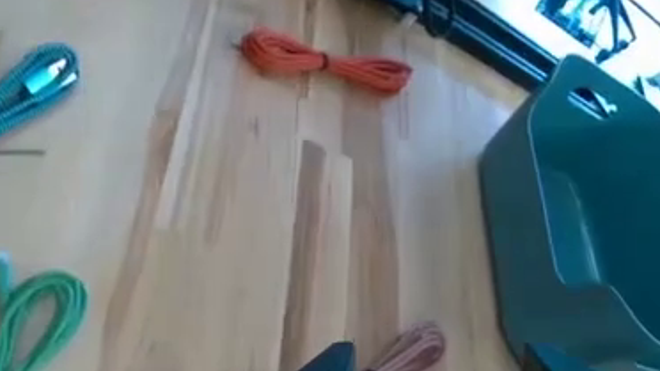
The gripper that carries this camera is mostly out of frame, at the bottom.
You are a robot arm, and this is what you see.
Question: For the next grasp on the teal braided coil seen at (39, 80), shift left or shift right?
(A) left (B) right
Answer: A

Question: on the wrist cam picture how far up or down is the teal braided coil seen at (39, 80) from where the fingers aim
(A) 4.1 centimetres up (B) 4.1 centimetres down
Answer: A

Question: Would the gripper still be short of the teal braided coil seen at (39, 80) after advancing 9 centimetres in the direction it points?
(A) Yes (B) No
Answer: A

